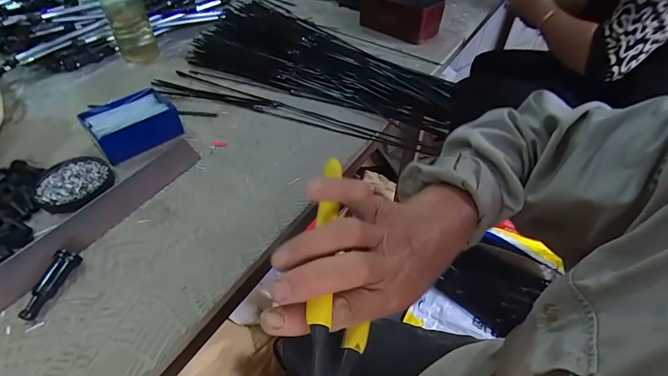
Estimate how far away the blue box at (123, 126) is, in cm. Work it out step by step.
Opposite edges: (95, 142), (175, 106)
True size ≈ 12.9 cm
Size in the image = sqrt((175 - 95)^2 + (142 - 106)^2) = 88 px
Focal length ≈ 350 px
Distance = focal length * true size / size in the image = 350 * 12.9 / 88 = 51.3 cm
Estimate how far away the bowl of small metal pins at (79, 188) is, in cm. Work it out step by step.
Opposite edges: (38, 205), (105, 161)
True size ≈ 10.0 cm
Size in the image = sqrt((105 - 38)^2 + (205 - 161)^2) = 80 px
Distance = focal length * true size / size in the image = 350 * 10.0 / 80 = 43.8 cm
